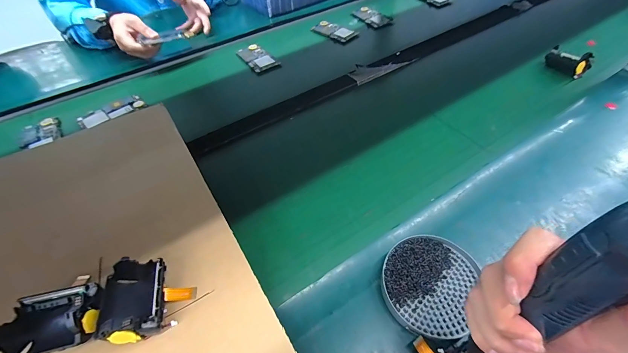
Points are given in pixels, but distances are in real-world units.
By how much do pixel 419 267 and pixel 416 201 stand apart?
0.366 ft

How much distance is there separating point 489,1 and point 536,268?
1.039 metres

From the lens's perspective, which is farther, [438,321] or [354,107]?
[354,107]

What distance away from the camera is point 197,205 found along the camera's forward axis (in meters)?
0.384

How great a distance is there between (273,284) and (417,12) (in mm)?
918

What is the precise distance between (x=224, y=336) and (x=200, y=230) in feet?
0.431

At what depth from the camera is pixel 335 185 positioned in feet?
1.595

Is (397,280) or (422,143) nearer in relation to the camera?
(397,280)

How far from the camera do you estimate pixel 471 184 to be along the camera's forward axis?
0.432m

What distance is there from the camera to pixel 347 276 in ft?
1.179

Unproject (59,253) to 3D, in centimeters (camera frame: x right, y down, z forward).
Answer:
(-29.7, 8.9, 34.4)

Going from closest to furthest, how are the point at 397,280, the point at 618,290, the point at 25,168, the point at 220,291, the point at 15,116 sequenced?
the point at 618,290 < the point at 220,291 < the point at 397,280 < the point at 25,168 < the point at 15,116

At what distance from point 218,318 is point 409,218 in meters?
0.266

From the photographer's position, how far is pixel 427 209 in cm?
41.5

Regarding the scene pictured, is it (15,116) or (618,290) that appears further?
(15,116)

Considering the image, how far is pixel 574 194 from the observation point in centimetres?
42.3

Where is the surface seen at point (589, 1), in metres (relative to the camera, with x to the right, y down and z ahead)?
(1.161, -0.738, 1.243)

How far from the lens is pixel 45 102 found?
2.113ft

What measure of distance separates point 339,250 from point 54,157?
46.5cm

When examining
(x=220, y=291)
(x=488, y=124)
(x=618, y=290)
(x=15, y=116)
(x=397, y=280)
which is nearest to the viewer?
(x=618, y=290)

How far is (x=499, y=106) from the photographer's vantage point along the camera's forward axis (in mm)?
589

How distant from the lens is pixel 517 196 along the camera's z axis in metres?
0.422

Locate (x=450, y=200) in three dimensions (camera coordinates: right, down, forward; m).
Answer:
(0.195, 0.034, 0.421)
